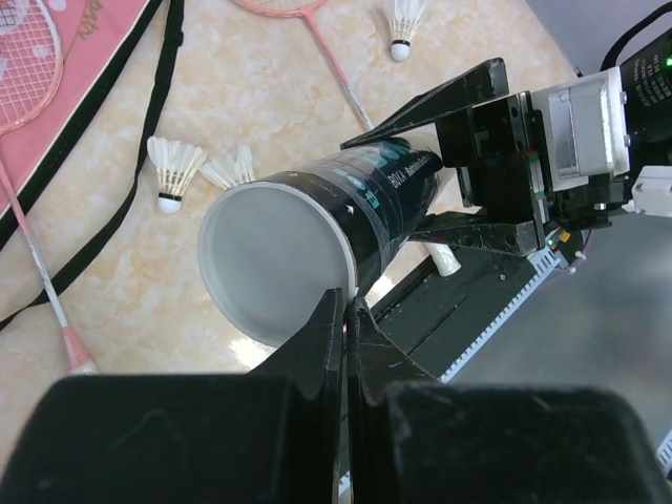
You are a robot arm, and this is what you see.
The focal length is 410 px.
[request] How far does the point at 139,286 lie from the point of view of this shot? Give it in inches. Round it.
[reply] 19
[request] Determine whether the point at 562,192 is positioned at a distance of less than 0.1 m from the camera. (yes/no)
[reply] no
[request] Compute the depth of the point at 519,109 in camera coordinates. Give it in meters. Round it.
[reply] 0.24
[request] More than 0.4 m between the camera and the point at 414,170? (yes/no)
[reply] no
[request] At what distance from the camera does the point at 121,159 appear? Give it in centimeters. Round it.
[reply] 48
